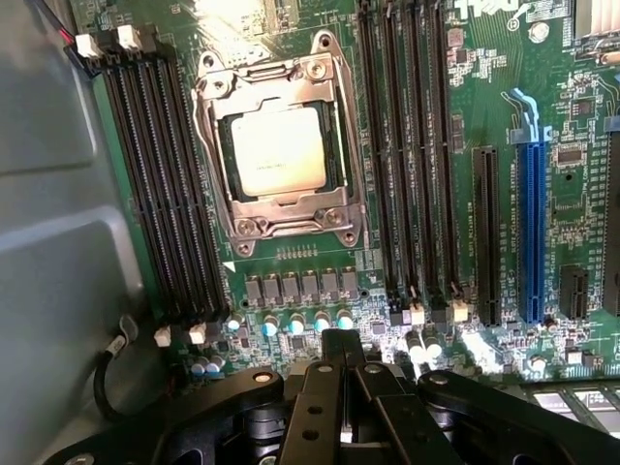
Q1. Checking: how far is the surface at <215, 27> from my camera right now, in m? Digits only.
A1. 0.177

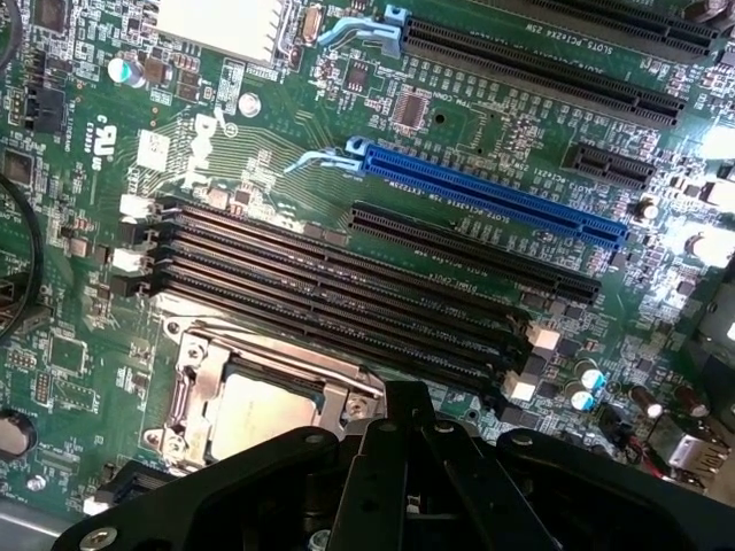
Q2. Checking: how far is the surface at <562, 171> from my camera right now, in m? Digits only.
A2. 0.153

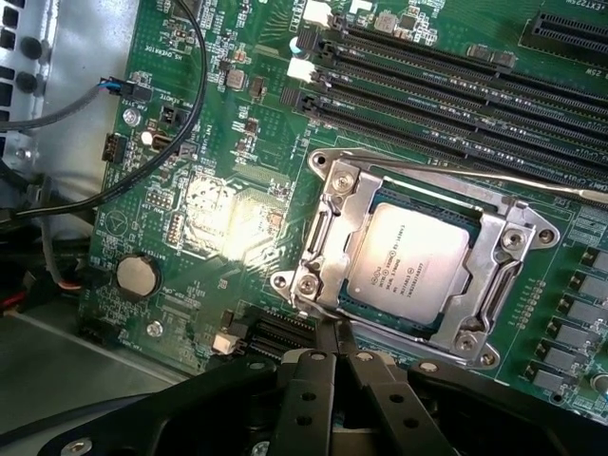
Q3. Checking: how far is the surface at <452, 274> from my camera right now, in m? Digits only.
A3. 0.147

